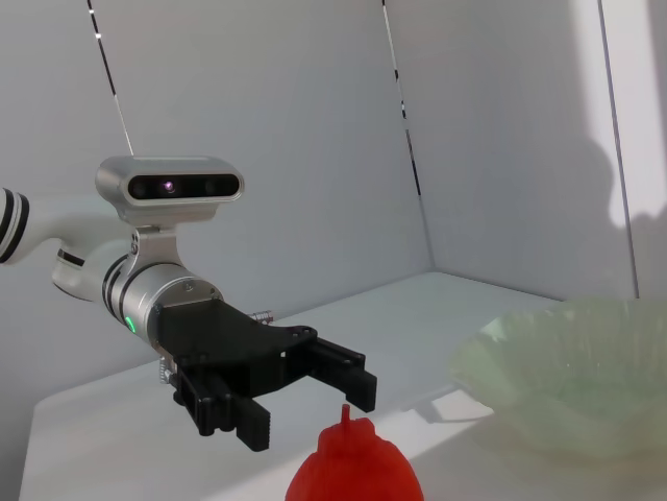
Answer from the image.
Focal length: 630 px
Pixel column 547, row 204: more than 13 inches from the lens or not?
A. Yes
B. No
A
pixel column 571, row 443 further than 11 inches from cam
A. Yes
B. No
A
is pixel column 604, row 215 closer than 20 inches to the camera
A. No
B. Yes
A
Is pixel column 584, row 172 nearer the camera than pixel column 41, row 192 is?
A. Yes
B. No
A
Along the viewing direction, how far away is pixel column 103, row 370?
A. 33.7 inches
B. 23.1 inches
A
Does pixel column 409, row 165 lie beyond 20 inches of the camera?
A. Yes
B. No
A
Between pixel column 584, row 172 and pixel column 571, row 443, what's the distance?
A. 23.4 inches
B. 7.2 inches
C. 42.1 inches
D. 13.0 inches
D
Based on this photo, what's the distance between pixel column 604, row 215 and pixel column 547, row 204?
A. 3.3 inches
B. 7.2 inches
A
